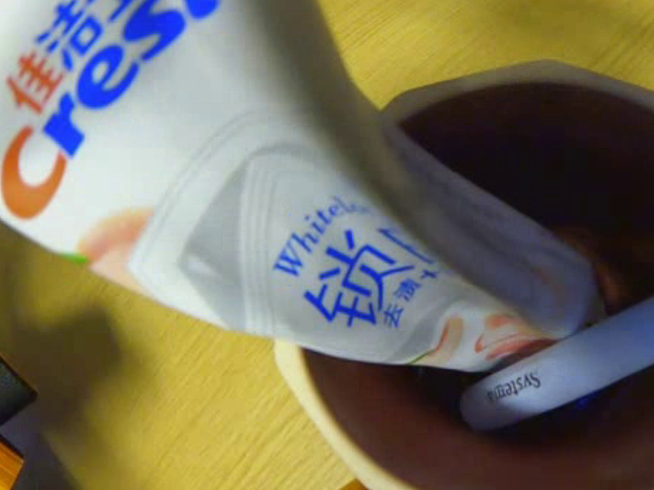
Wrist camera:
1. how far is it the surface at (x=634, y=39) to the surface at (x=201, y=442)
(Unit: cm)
29.3
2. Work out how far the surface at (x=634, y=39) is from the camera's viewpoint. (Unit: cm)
15.5
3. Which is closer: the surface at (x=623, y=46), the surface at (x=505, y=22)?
surface at (x=623, y=46)
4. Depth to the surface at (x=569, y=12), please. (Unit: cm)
17.2
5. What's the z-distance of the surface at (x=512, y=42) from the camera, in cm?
17.9
